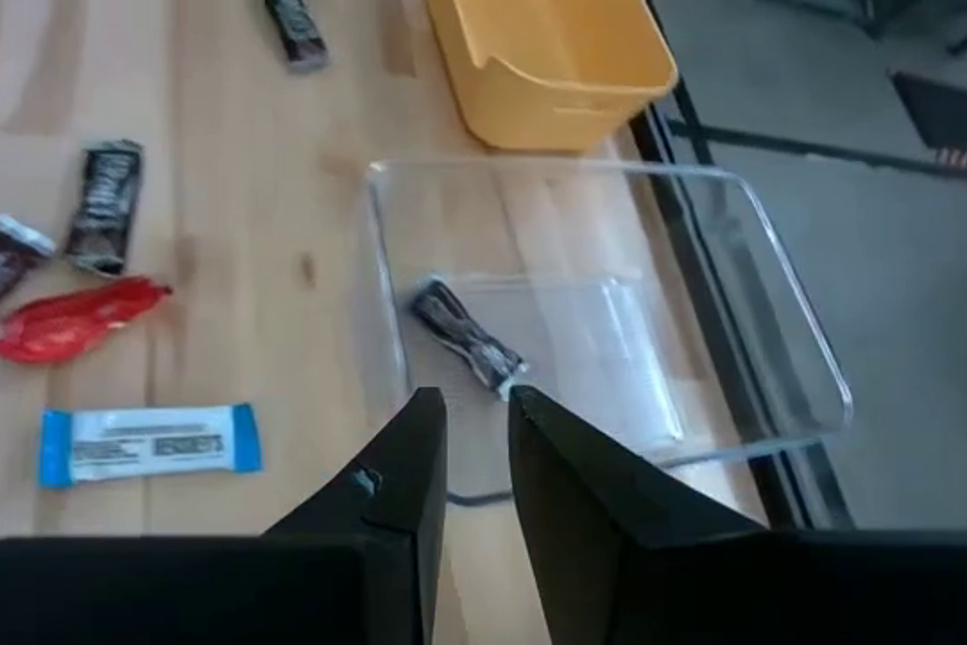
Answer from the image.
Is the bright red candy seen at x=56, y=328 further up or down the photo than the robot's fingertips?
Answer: up
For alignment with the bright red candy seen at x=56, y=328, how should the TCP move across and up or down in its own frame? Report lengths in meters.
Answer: 0.189 left, 0.043 down
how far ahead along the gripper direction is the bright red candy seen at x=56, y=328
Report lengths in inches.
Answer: 6.2
